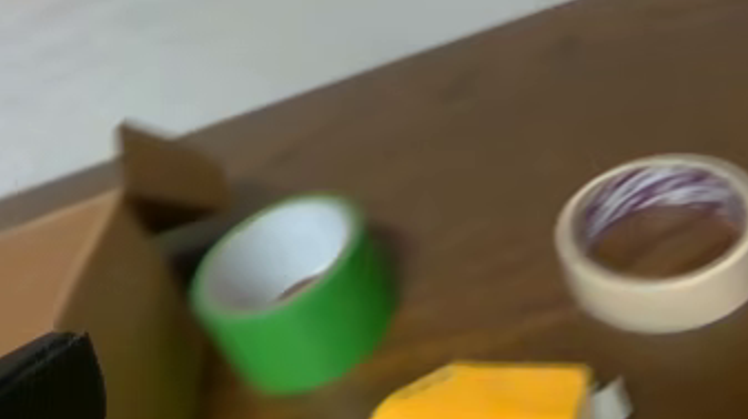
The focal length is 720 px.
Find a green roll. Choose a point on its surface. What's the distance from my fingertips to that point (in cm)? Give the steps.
Where the fingertips would meet: pixel (435, 385), depth ≈ 9.5 cm
Green roll: pixel (298, 244), depth ≈ 39.5 cm
Forward = object depth − fingertip depth = 39.5 − 9.5 = 30.0 cm
Right of the fingertips ≈ -7.6 cm
Down from the fingertips ≈ 3.3 cm
Total distance = √(forward² + right² + down²) = √(30.0² + (-7.6)² + 3.3²) = 31.1 cm
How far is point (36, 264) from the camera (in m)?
0.36
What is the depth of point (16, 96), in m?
0.62
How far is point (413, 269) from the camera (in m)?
0.39
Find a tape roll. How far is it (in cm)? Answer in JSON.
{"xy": [689, 300], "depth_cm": 28.9}
